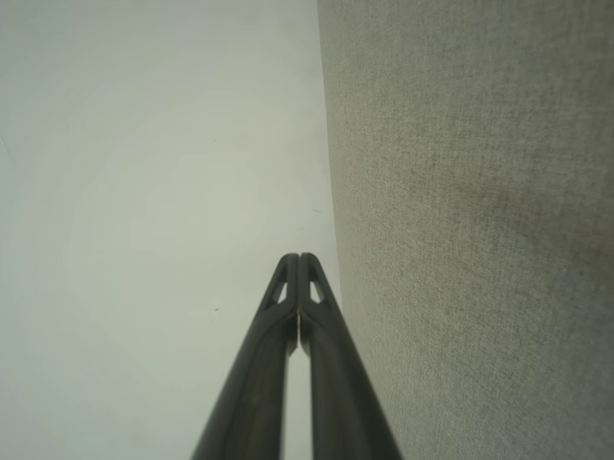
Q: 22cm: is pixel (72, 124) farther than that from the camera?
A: Yes.
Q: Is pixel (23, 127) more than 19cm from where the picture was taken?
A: Yes.
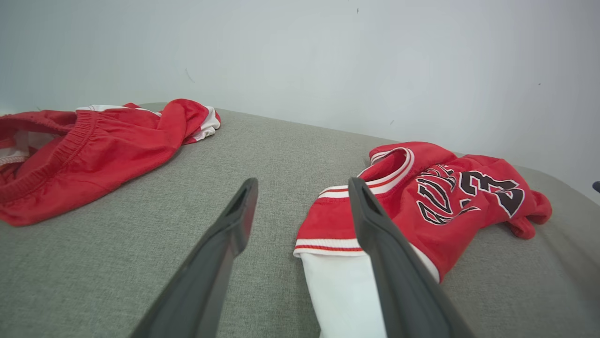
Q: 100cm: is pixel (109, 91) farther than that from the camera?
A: No.
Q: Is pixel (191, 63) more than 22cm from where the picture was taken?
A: Yes.
